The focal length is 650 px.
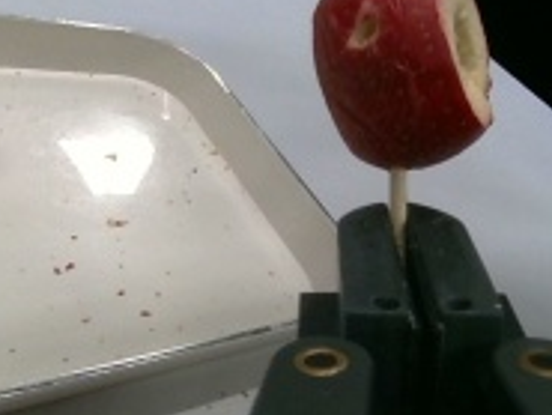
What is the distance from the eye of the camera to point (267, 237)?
0.222m

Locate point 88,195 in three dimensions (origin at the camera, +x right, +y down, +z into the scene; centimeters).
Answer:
(-5.7, -0.4, 20.3)

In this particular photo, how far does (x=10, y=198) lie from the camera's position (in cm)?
19.0

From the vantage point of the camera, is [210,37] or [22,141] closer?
[22,141]

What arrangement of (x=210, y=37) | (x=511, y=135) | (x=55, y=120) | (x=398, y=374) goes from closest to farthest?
(x=398, y=374) < (x=55, y=120) < (x=210, y=37) < (x=511, y=135)

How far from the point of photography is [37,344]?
0.157 metres

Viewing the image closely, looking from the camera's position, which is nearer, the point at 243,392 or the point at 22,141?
the point at 243,392

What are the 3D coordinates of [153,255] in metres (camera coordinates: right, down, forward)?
(-0.036, 0.014, 0.194)

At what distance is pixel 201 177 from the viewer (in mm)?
233

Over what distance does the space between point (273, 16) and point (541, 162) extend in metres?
0.186

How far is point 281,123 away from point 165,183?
8.8cm

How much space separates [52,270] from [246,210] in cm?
7.4

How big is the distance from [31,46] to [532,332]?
216 millimetres

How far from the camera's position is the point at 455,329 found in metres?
0.073

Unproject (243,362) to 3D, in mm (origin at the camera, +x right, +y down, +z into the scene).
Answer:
(-9, 43, 180)

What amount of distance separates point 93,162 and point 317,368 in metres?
0.164

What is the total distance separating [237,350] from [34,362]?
0.049m

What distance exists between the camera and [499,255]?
0.280m

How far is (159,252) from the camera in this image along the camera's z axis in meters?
0.196

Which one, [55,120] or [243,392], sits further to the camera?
[55,120]

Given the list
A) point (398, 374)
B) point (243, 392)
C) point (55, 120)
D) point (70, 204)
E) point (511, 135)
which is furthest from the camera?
point (511, 135)

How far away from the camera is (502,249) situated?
0.284m

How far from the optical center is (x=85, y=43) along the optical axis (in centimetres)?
25.4
